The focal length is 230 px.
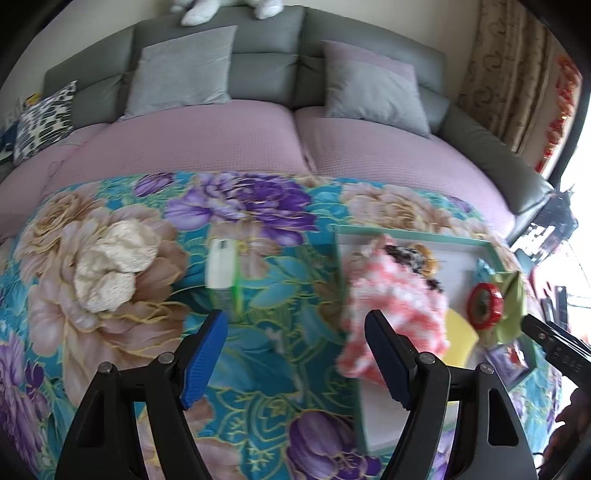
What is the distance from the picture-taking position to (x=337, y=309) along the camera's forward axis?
21.6cm

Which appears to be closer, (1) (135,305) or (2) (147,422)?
(2) (147,422)

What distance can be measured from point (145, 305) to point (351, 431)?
224 millimetres

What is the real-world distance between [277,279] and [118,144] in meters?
0.55

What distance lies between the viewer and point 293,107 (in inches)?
30.33

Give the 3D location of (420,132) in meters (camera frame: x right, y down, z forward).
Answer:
(0.451, -0.435, 0.635)

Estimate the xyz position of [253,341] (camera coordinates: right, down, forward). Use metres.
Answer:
(-0.035, 0.076, 0.186)

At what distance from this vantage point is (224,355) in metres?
0.17

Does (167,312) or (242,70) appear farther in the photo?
(242,70)

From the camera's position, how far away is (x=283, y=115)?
62.6 cm

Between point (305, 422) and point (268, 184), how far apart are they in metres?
0.30

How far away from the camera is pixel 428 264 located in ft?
0.79

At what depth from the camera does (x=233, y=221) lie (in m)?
0.27

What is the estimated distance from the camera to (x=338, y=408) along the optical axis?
0.16 m

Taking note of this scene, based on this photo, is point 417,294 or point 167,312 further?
point 167,312

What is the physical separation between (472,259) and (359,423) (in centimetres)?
30.4

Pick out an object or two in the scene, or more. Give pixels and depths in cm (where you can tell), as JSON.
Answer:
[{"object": "green box", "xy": [224, 273], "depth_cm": 15.5}, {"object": "pink-and-white striped fuzzy cloth", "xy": [395, 307], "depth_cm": 14.4}, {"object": "green cloth", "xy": [512, 307]}, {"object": "green-edged tray", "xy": [414, 235], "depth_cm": 26.1}, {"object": "cream lace cloth", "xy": [111, 262]}]

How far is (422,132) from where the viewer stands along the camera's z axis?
63.4cm
